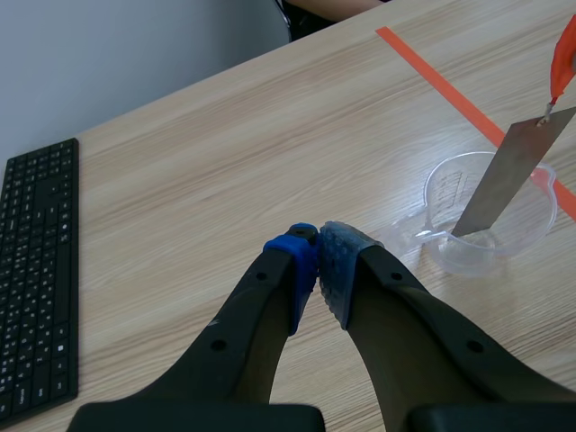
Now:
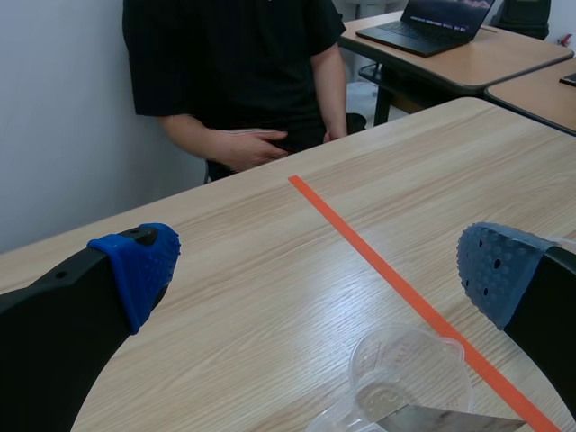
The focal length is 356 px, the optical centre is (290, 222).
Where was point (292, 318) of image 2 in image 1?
[374, 163]
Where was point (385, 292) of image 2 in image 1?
[475, 139]
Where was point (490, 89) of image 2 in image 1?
out of view
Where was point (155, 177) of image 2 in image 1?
[238, 54]
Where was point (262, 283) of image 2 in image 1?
[344, 133]
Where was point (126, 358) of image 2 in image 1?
[223, 195]
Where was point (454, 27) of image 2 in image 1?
out of view
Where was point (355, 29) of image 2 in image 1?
out of view
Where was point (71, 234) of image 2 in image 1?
[168, 97]
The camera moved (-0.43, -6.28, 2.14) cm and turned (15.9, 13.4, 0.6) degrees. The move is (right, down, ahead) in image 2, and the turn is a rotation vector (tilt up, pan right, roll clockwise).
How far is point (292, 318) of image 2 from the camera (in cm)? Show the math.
Same point in image 1: (374, 163)
Lens distortion: small
With the camera's turn undone = (374, 163) rotated by (-15.9, -13.4, -0.6) degrees = (288, 263)
Parallax in y = 263 - 318 = -55 px
Pixels from centre = 263 - 222 = 41 px
Depth = (focal length * move down - pixels from centre * move ahead) / parallax = (356 * (-6.28) - 41 * 2.14) / (-55) = (-2235.68 - 87.74) / (-55) = -2323.42 / (-55) = 42.2 cm
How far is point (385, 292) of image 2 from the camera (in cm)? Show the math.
Same point in image 1: (475, 139)
Lens distortion: small
With the camera's turn undone = (475, 139) rotated by (-15.9, -13.4, -0.6) degrees = (375, 241)
Parallax in y = 241 - 292 = -51 px
Pixels from centre = 241 - 222 = 19 px
Depth = (focal length * move down - pixels from centre * move ahead) / parallax = (356 * (-6.28) - 19 * 2.14) / (-51) = (-2235.68 - 40.66) / (-51) = -2276.34 / (-51) = 44.6 cm
